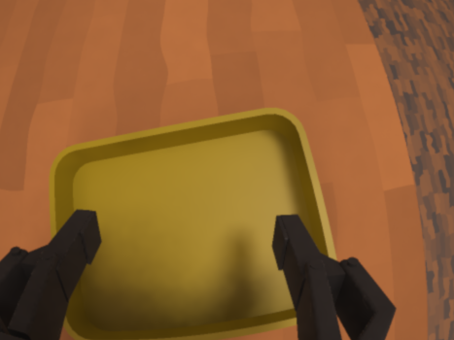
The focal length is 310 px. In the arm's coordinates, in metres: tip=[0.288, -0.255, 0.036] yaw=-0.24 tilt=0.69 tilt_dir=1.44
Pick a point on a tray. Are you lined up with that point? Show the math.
Tray: pixel (188, 227)
Where the gripper would land, going straight down: (199, 236)
Offset right in the picture ~ -0.007 m
Offset up in the picture ~ 0.005 m
Picture right, in the arm's axes = (cos(yaw), sin(yaw)) = (cos(-0.24), sin(-0.24)) = (0.971, -0.238)
Picture up, in the arm's axes = (-sin(yaw), cos(yaw)) = (0.238, 0.971)
Move = offset right * picture right + offset up * picture up = -0.007 * (0.971, -0.238) + 0.005 * (0.238, 0.971) = (-0.006, 0.007) m
New position = tip + move = (0.288, -0.255) + (-0.006, 0.007) = (0.282, -0.248) m
Distance to move = sqrt((-0.006)**2 + 0.007**2) = 0.009 m
Lined up (within 0.02 m)? 0.009 < 0.02, so yes
